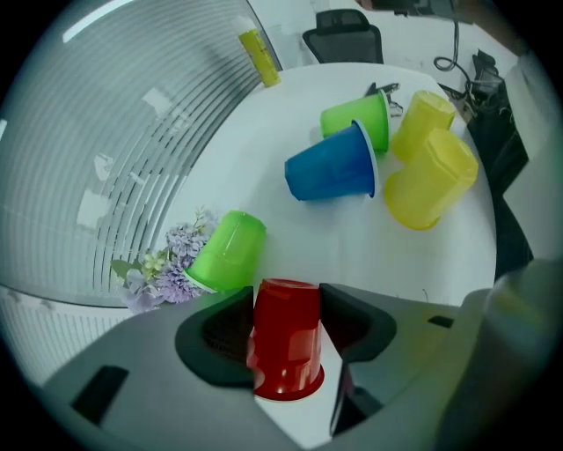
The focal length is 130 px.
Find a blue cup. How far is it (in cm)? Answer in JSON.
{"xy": [332, 166], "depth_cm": 9.6}
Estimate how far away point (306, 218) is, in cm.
14.9
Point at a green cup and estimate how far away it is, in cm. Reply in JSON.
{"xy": [228, 250], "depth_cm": 10.8}
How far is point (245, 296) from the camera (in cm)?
7.3
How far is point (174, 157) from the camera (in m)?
0.26
